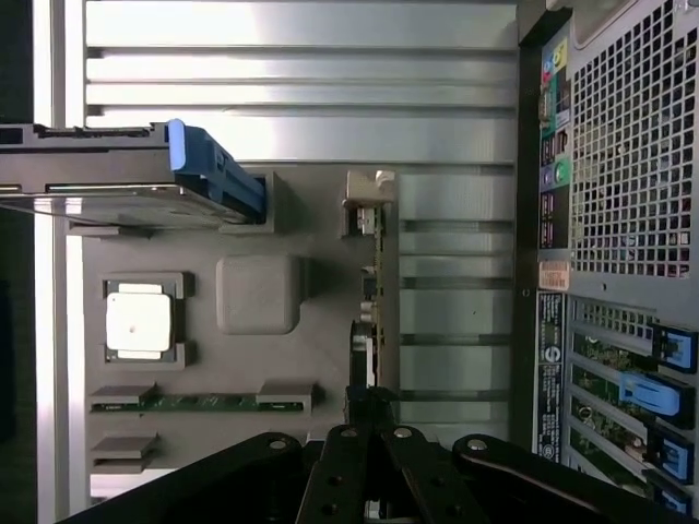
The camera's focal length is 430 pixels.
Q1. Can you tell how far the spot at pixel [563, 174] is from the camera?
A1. 25.4 centimetres

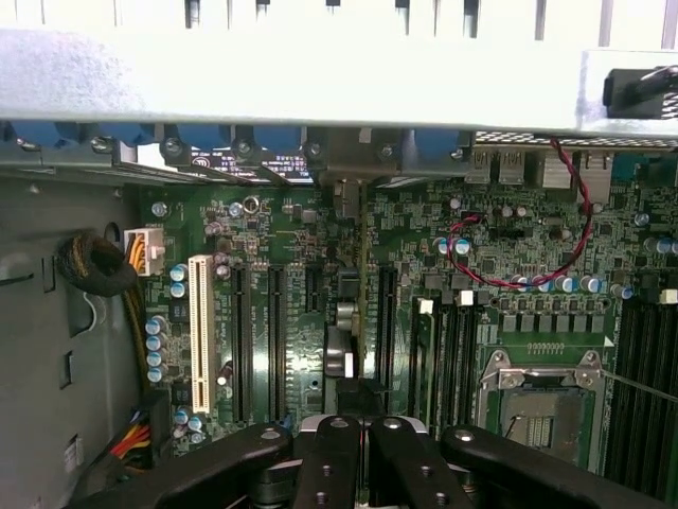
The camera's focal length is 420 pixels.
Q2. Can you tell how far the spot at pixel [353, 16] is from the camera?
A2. 23.6 centimetres

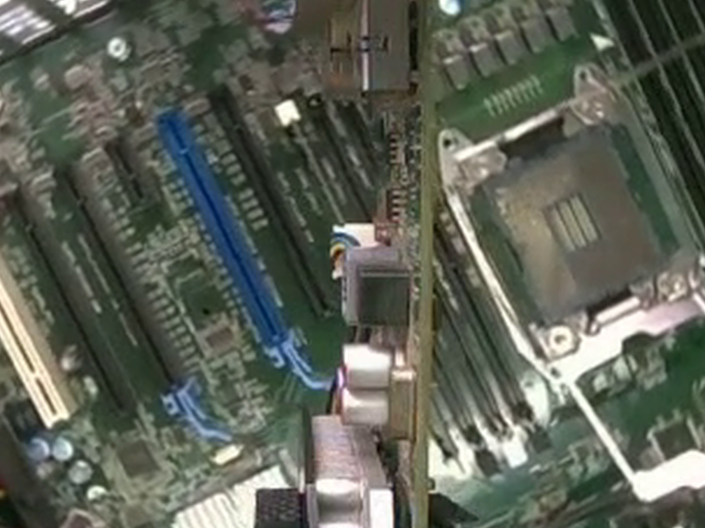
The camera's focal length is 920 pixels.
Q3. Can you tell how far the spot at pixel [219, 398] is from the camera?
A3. 33.7 centimetres

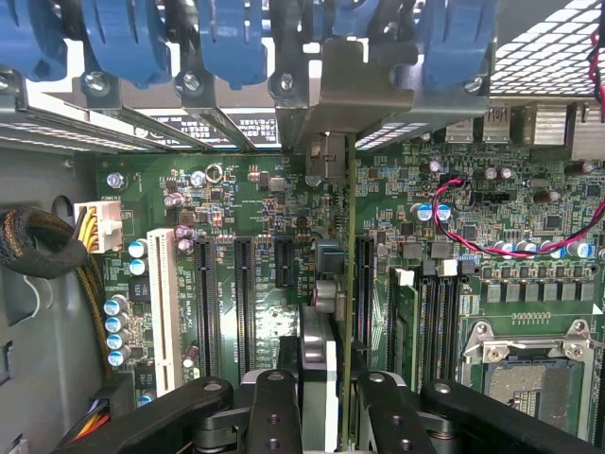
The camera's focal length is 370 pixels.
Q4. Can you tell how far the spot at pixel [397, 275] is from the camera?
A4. 18.5 centimetres

